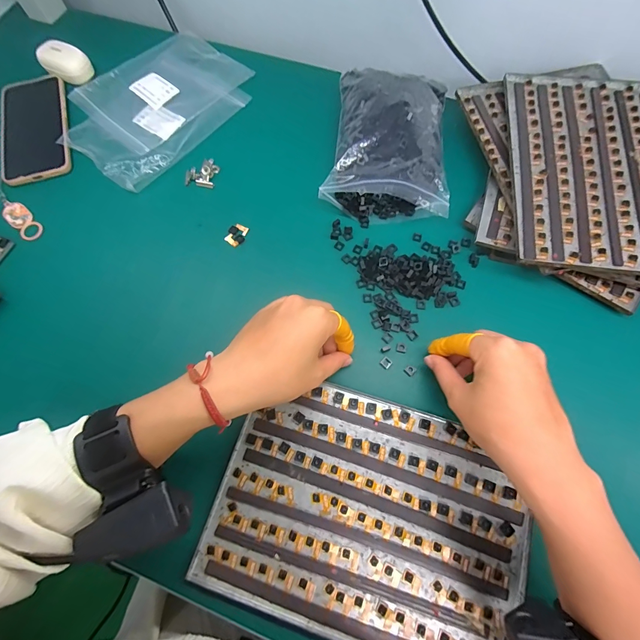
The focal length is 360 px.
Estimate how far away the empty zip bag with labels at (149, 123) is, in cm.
45.7
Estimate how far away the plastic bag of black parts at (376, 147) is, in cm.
39.3
